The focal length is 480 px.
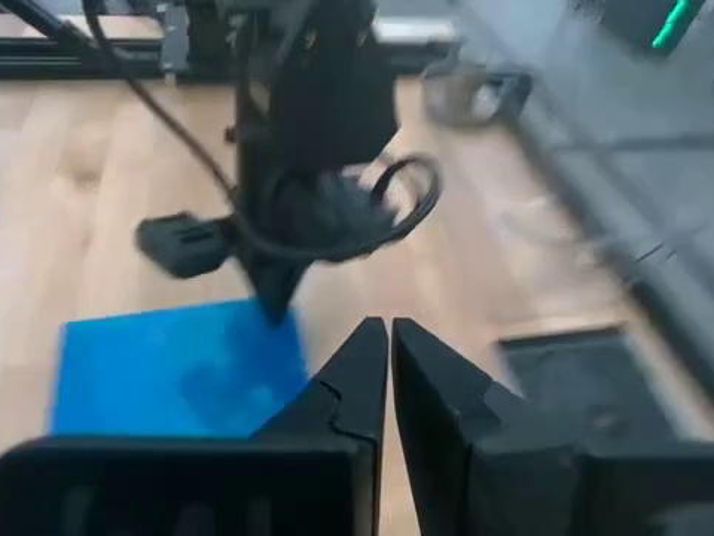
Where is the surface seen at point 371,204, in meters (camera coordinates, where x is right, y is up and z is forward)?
(0.009, 0.041, 0.309)

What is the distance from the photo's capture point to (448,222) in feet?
1.630

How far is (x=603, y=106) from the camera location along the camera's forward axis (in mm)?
2627

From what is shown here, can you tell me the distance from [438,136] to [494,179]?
96 mm

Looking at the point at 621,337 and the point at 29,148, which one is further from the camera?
the point at 29,148

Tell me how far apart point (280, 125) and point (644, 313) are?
0.384 metres

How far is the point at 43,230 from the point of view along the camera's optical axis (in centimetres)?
42.4

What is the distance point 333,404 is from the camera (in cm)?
6.5

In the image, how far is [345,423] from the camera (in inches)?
2.39

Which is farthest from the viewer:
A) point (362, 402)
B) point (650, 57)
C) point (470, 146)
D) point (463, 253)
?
point (650, 57)

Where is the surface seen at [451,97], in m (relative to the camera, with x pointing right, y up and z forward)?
(0.122, 0.221, 0.624)

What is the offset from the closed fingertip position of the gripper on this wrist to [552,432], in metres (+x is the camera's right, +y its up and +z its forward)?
(0.017, -0.002, -0.050)

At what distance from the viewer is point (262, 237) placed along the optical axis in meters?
0.292

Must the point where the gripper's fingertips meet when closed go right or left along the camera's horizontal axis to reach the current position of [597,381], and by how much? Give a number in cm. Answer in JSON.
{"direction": "right", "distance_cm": 18.4}

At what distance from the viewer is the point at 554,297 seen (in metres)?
0.445

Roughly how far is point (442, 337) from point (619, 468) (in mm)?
372

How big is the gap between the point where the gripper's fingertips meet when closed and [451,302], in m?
0.326

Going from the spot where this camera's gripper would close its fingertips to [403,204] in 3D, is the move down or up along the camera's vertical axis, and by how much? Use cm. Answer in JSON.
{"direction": "up", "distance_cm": 8.5}

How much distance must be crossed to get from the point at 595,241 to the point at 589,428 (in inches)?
8.36

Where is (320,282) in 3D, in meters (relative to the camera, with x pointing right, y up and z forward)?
(-0.033, -0.012, 0.424)

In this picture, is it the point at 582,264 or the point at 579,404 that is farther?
the point at 582,264

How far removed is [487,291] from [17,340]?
386 mm

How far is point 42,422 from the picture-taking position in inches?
12.30

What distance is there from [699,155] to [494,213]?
249.8 cm

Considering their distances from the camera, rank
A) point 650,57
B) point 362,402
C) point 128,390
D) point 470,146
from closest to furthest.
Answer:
1. point 362,402
2. point 128,390
3. point 470,146
4. point 650,57

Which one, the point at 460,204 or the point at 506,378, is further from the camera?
the point at 460,204

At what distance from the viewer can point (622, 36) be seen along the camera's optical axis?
330.5cm
